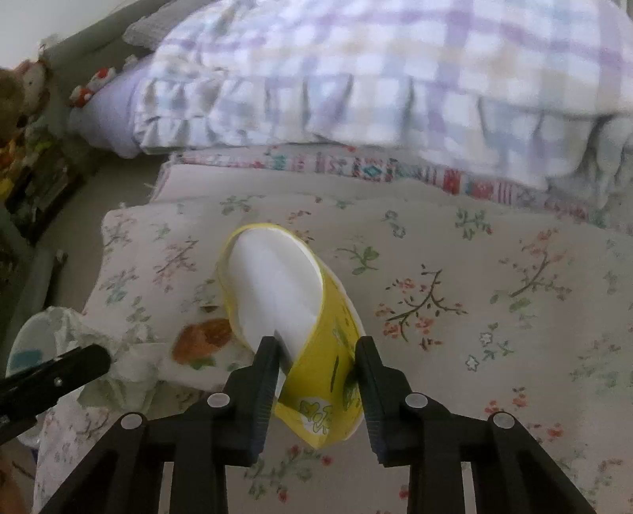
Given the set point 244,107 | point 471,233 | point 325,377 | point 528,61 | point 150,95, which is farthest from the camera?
point 150,95

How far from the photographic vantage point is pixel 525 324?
5.85 inches

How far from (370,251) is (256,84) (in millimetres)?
192

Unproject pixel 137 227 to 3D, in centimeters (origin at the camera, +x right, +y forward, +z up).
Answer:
(-19.4, 27.3, 4.2)

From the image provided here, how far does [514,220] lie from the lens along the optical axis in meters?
0.188

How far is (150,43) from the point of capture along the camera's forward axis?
100.1 centimetres

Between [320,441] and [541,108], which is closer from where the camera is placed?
[320,441]

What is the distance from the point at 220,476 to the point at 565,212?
27.1 cm

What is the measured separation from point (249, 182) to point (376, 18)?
18.7 centimetres

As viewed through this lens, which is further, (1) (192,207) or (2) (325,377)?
(1) (192,207)

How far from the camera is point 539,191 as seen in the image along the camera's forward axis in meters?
0.193

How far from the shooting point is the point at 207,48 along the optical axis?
0.284 m

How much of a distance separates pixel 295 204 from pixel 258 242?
5.36 inches

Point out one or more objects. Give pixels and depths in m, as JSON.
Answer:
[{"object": "crumpled paper", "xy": [135, 373], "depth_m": 0.147}, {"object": "yellow cup", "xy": [277, 285], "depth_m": 0.103}]

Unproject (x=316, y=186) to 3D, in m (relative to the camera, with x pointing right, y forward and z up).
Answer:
(-0.002, 0.246, 0.069)

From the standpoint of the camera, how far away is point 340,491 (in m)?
0.124

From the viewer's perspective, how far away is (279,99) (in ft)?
0.756

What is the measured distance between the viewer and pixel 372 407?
0.069 meters
